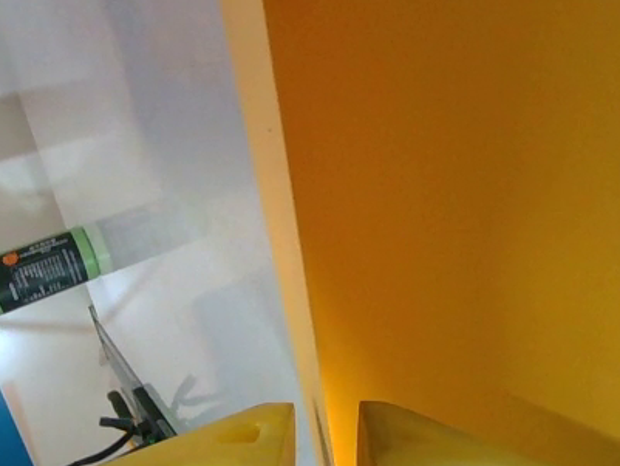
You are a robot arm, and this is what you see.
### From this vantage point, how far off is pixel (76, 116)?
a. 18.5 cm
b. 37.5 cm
b

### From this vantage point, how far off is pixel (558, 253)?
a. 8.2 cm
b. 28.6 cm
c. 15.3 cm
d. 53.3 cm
a

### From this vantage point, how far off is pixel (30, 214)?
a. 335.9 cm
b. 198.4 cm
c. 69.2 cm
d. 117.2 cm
c

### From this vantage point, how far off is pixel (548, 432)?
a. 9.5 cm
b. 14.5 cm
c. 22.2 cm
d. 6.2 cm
a

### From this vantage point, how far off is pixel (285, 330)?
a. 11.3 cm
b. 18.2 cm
b

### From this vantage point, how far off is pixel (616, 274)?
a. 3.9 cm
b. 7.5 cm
b

